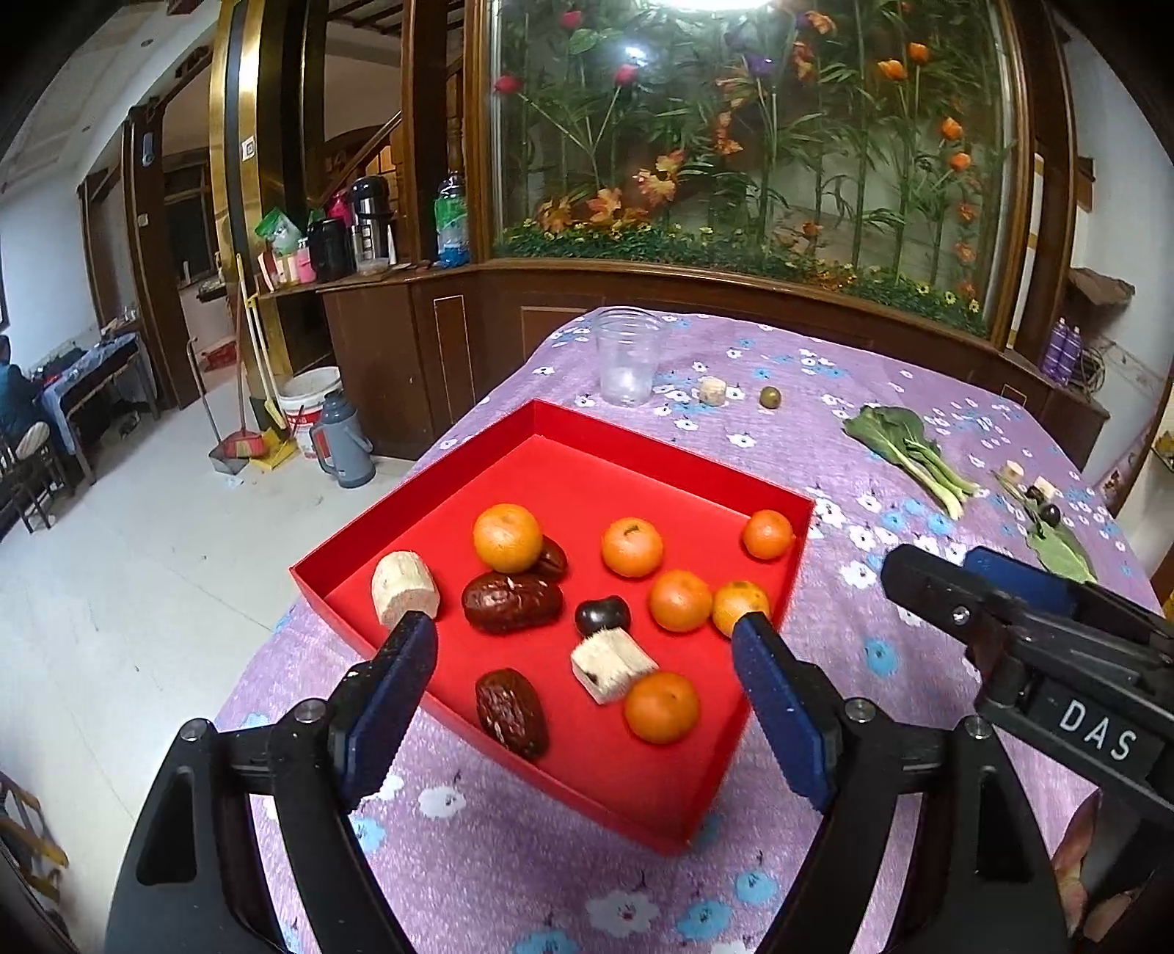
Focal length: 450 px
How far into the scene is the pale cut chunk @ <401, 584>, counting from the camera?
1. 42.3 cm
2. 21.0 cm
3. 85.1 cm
2.

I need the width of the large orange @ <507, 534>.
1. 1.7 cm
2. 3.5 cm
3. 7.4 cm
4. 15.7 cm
2.

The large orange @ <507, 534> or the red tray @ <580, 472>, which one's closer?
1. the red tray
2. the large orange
2.

